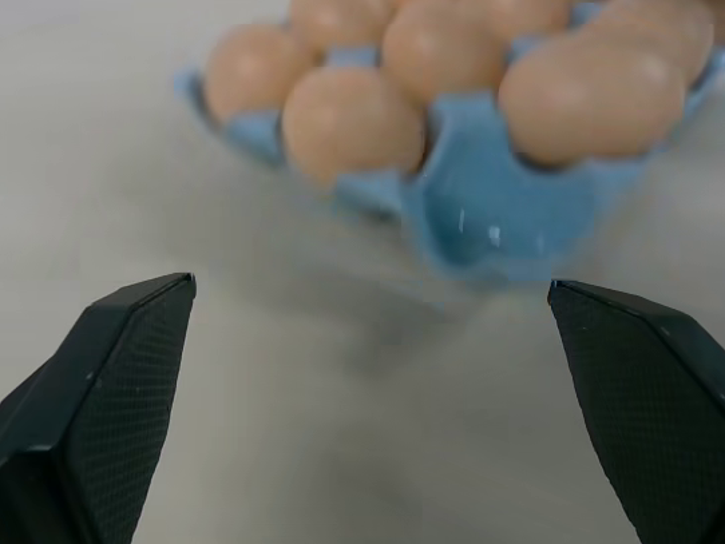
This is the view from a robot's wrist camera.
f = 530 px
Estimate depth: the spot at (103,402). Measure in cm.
6.3 cm

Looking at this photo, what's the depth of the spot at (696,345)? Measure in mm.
71 mm

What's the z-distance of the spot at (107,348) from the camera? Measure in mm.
66 mm

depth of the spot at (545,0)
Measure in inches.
7.1 in

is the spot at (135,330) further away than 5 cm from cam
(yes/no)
Yes

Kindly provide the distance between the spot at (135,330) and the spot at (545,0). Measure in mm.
176 mm

